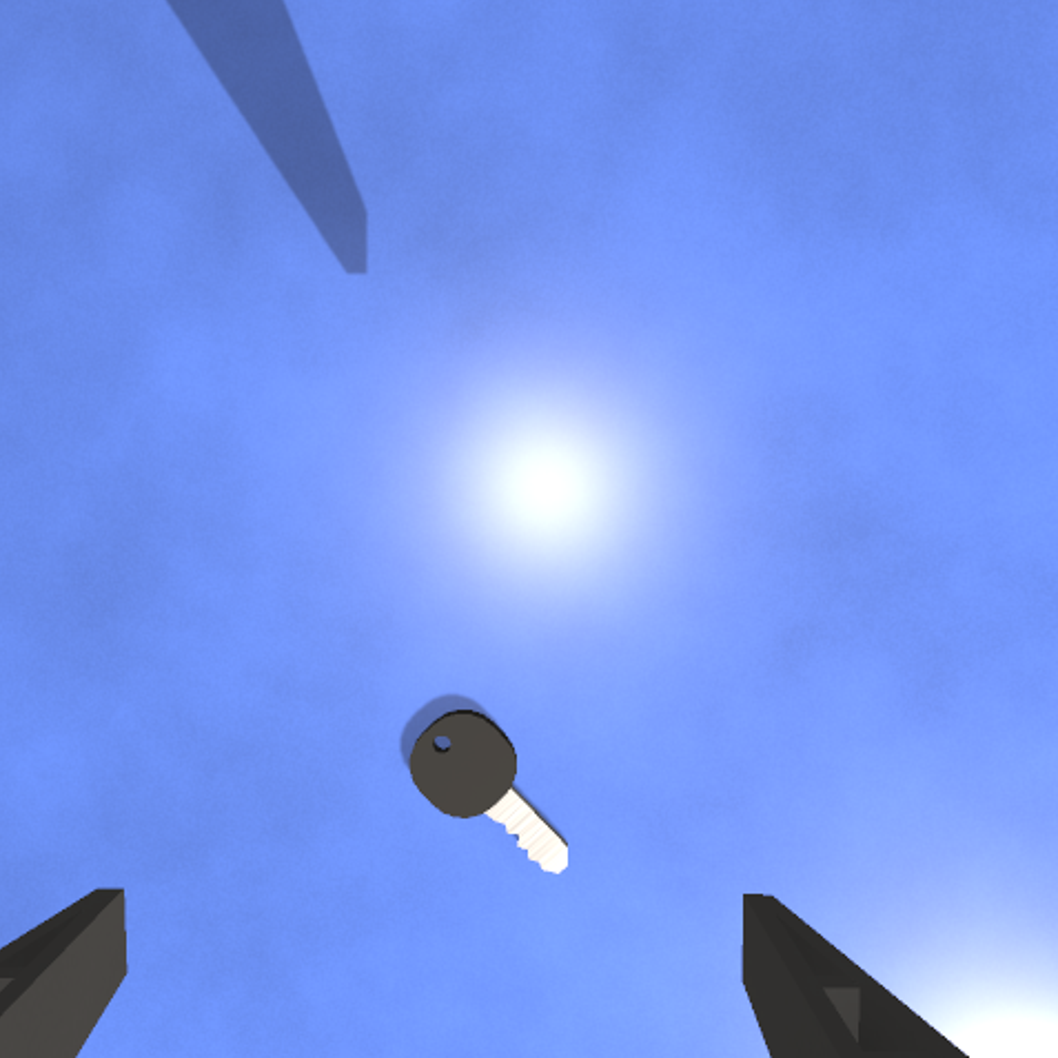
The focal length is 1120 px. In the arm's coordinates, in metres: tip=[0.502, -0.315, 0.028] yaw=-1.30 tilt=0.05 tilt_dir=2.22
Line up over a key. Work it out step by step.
Key: at (482, 781)
Going straight down, the gripper lands at: (482, 722)
Offset right in the image ~ -0.001 m
Offset up in the image ~ -0.013 m
Image right, in the arm's axes = (cos(yaw), sin(yaw)) = (cos(-1.30), sin(-1.30)) = (0.267, -0.964)
Image up, in the arm's axes = (-sin(yaw), cos(yaw)) = (0.964, 0.267)
Move = offset right * image right + offset up * image up = -0.001 * (0.267, -0.964) + (-0.013) * (0.964, 0.267) = (-0.013, -0.003) m
Target = tip + move = (0.502, -0.315) + (-0.013, -0.003) = (0.489, -0.318) m
Length of the move = sqrt((-0.013)**2 + (-0.003)**2) = 0.013 m
Lined up before the move (within 0.02 m)? 0.013 < 0.02, so yes
